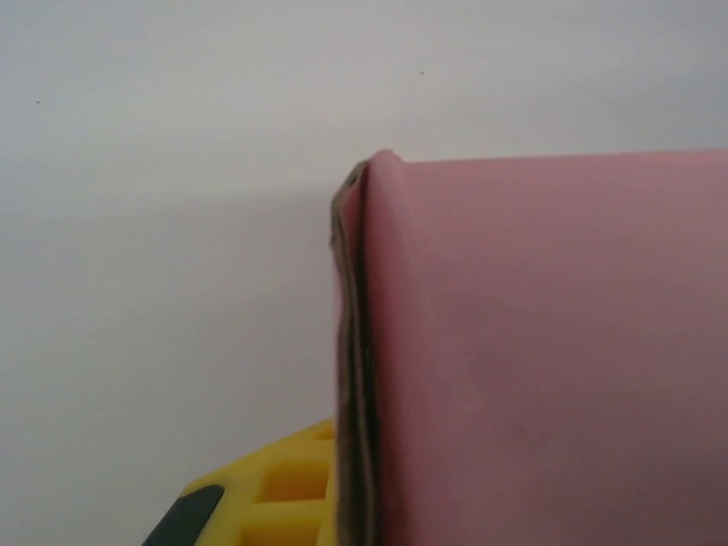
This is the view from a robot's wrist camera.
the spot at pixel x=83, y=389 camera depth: 7.0 inches
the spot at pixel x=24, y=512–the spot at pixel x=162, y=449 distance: 1.8 inches
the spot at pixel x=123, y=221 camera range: 8.6 inches
